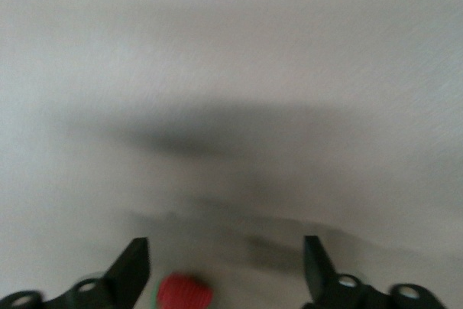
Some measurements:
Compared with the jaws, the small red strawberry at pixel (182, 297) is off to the left.
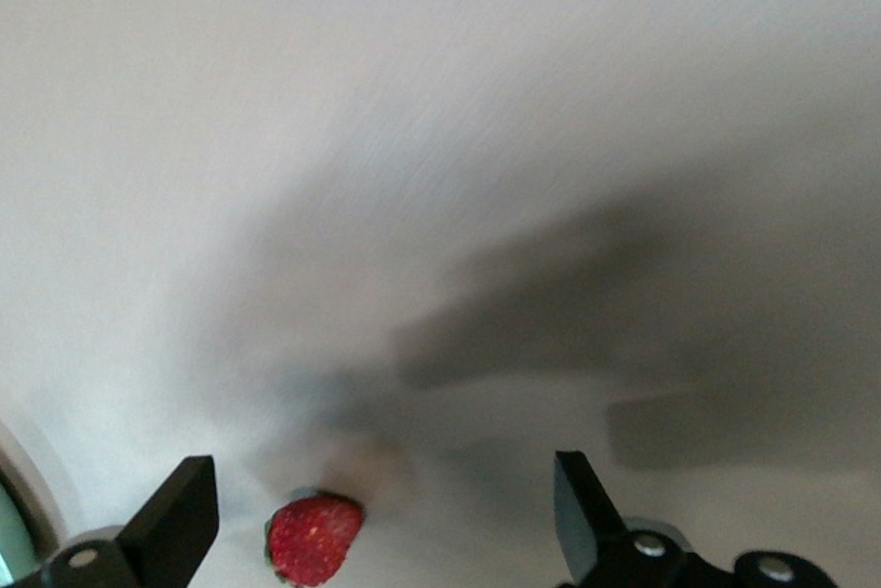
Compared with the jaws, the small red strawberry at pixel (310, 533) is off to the left.
